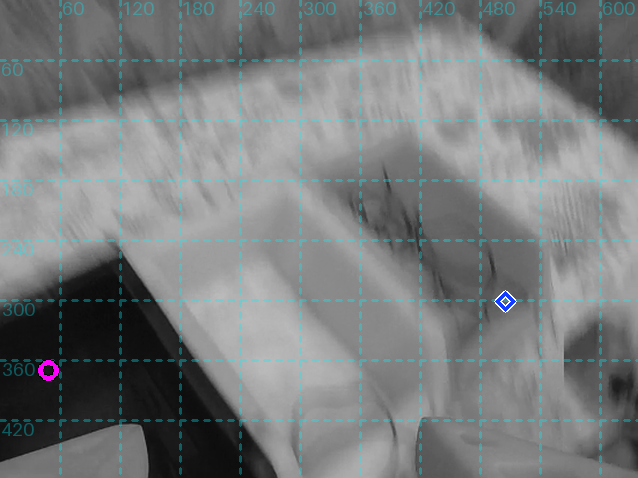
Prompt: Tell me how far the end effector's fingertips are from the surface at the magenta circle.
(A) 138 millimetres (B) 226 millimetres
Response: (B) 226 millimetres

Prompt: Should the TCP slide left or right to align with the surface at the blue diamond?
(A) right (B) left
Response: (A) right

